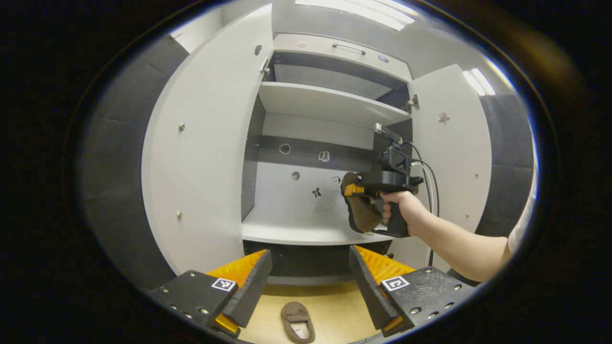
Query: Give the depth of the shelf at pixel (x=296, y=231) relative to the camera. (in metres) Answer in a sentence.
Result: In camera coordinates, the shelf at pixel (x=296, y=231) has a depth of 0.416m.
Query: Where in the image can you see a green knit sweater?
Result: No green knit sweater in view, so I can't say.
